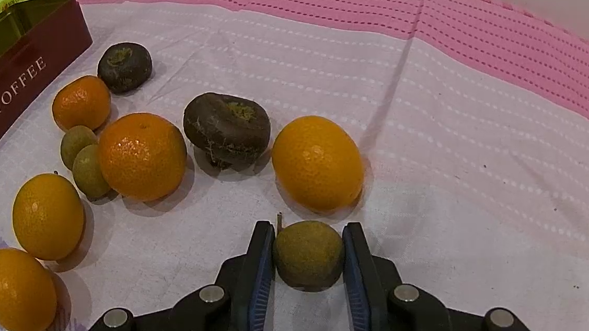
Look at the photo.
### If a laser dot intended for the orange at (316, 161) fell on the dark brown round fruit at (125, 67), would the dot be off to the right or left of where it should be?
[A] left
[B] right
A

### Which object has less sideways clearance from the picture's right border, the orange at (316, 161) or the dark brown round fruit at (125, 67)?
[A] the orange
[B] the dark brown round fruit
A

